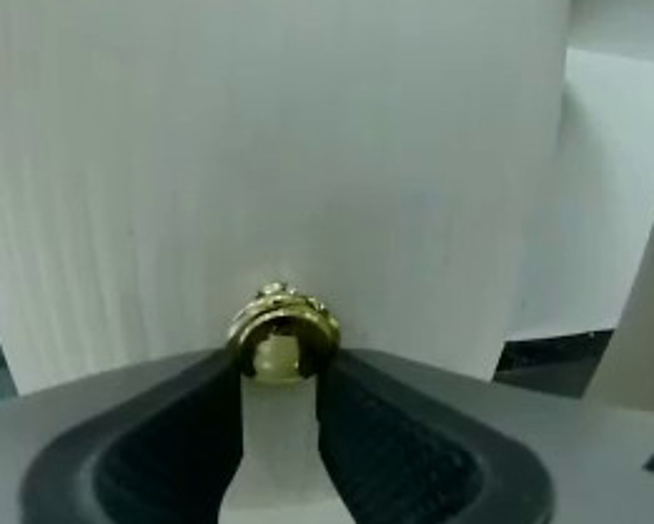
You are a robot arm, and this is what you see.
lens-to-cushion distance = not in the image
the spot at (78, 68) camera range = 88 millimetres
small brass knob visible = YES
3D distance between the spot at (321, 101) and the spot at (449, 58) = 43 millimetres
